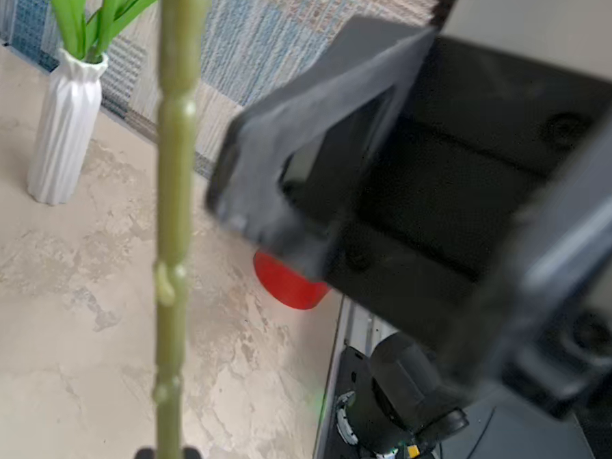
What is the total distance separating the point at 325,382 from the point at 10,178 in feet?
1.472

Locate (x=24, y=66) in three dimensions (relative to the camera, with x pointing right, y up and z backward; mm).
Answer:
(-458, 253, -656)

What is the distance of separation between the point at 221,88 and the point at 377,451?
504 millimetres

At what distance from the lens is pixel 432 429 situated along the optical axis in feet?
1.541

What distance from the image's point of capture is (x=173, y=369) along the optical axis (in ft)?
0.242

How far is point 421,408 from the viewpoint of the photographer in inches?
18.25

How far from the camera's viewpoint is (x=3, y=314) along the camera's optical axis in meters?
0.384

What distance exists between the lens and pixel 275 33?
660mm

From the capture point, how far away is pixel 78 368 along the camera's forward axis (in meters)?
0.399

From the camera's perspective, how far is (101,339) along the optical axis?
1.418ft

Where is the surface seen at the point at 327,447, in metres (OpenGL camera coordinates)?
(0.014, -0.210, -0.507)

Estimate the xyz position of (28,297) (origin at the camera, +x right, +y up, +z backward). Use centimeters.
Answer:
(-27.9, -6.6, -41.1)

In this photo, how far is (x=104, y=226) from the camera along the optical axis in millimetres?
532

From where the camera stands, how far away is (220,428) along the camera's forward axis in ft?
1.481

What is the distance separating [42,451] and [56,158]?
283 mm
